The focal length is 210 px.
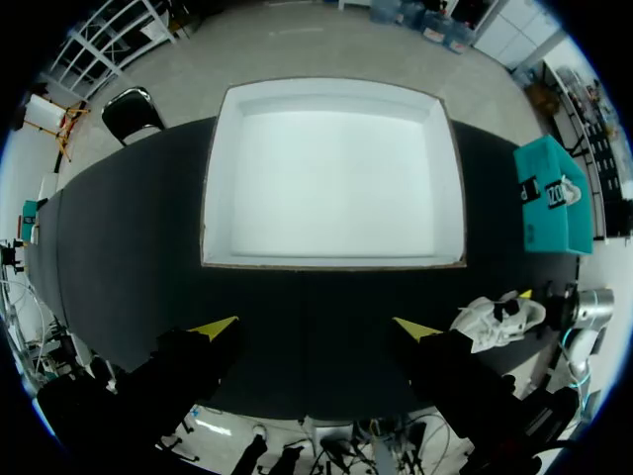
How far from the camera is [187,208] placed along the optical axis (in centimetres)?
35.2

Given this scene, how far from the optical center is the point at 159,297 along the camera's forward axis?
0.351m

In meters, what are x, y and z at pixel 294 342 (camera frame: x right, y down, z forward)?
(-0.043, 0.182, 0.350)

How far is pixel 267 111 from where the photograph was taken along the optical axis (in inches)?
13.36

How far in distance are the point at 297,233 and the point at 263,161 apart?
0.145 meters

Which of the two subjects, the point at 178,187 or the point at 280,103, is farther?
the point at 178,187

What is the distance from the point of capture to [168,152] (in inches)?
13.86

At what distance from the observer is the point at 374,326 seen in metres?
0.350

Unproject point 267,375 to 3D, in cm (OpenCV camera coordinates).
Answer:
(-10.1, 26.5, 35.0)

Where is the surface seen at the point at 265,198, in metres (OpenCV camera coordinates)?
(-0.090, -0.078, 0.348)

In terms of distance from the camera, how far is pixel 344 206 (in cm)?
34.8

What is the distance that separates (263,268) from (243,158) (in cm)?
22.2

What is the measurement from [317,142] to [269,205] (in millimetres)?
143

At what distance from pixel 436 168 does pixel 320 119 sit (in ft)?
0.776

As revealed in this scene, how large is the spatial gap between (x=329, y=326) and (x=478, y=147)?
1.711 ft

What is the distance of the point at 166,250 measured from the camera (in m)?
0.351

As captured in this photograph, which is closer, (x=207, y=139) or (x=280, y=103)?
(x=280, y=103)

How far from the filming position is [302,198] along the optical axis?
34.8cm

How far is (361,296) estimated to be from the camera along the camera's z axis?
1.149 feet

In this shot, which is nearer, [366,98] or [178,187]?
[366,98]

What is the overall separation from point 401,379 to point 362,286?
238 millimetres
